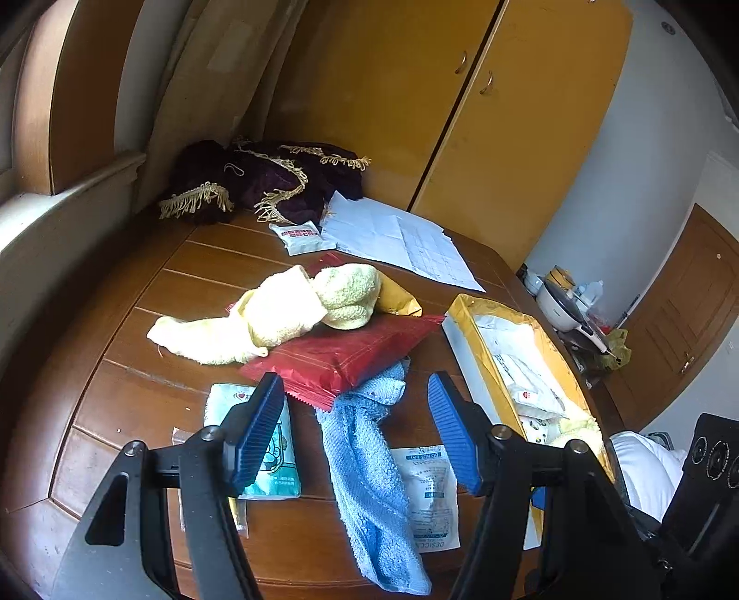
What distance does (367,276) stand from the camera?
22.4 centimetres

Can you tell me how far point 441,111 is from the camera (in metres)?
0.52

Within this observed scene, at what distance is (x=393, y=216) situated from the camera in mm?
585

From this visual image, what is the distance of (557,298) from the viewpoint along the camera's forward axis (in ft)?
3.39

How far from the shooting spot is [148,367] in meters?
0.17

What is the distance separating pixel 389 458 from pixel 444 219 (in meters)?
0.66

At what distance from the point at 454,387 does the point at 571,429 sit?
10.93 inches

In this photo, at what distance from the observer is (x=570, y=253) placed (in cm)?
144.1

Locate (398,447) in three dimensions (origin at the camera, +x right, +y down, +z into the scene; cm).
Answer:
(3.4, 11.6, 20.4)

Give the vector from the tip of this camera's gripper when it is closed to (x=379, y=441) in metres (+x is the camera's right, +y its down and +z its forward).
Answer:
(0.015, 0.048, 0.025)

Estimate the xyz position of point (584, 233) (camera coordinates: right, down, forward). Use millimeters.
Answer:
(1468, -443, 1350)

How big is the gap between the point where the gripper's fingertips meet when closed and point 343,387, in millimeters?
27

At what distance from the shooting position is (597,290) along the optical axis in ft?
4.27

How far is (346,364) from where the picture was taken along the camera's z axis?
170 mm

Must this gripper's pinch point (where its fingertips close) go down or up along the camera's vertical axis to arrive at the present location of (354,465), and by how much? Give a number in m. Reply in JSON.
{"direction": "down", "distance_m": 0.058}

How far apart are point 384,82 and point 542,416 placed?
65.8 cm

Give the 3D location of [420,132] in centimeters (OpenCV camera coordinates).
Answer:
(15.0, -39.2, 56.2)

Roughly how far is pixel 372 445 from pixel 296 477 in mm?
50

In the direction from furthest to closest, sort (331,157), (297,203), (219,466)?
(331,157), (297,203), (219,466)

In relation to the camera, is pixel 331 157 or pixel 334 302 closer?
pixel 334 302

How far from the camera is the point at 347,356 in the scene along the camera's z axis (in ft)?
0.58

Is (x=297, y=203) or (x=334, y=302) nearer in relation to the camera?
(x=334, y=302)

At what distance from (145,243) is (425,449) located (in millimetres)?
368

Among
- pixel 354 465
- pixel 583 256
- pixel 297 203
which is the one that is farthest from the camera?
pixel 583 256

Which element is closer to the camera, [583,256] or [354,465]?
[354,465]

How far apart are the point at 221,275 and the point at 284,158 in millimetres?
307

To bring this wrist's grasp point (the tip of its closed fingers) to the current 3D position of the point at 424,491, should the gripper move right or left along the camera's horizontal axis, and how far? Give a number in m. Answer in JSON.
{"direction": "right", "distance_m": 0.047}
